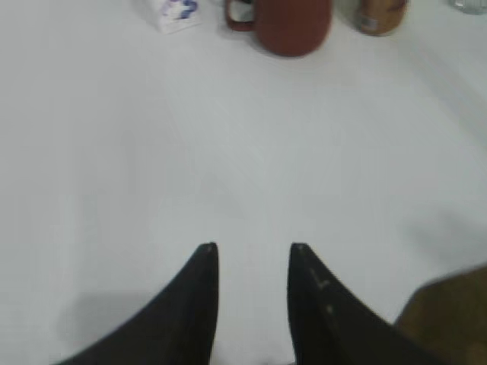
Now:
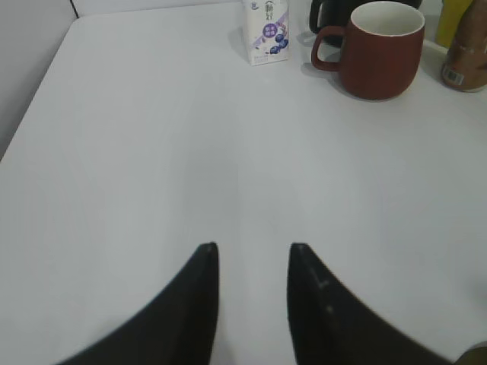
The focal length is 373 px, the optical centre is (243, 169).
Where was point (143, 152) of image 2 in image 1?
[56, 149]
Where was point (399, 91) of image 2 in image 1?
[318, 44]
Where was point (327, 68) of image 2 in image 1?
[243, 28]
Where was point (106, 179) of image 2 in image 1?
[19, 188]
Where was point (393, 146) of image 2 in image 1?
[319, 102]
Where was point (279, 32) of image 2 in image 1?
out of view
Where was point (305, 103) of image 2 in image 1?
[227, 69]
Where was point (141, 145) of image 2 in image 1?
[53, 142]
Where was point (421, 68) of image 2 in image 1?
[335, 16]
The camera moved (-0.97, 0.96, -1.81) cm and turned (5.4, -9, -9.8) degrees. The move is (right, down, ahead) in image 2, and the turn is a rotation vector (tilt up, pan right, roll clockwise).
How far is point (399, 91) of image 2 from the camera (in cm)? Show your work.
Same point in image 1: (318, 44)
Lens distortion: small
With the camera's turn undone = (318, 44) rotated by (-5.4, 9, 9.8) degrees = (397, 97)
Parallax in y = 97 - 91 = 6 px, too small to triangulate
Depth ≈ 42.7 cm
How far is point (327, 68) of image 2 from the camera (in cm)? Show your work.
Same point in image 1: (243, 28)
Lens distortion: small
With the camera's turn undone = (243, 28) rotated by (-5.4, 9, 9.8) degrees = (322, 72)
Parallax in x = 322 - 327 = -5 px, too small to triangulate
Depth ≈ 46.7 cm
